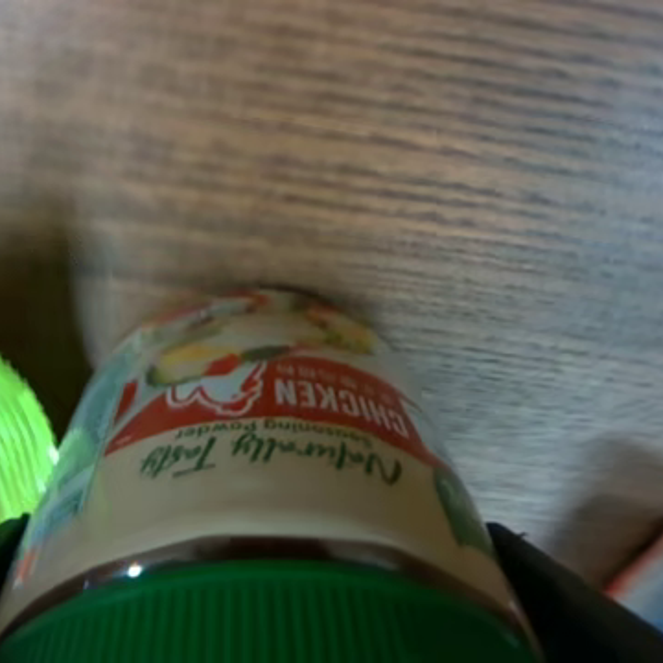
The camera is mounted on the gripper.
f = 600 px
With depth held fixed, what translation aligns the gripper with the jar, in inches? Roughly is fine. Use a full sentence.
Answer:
Depth aside, aligning with the jar needs a move of 0 in right and 1 in up.
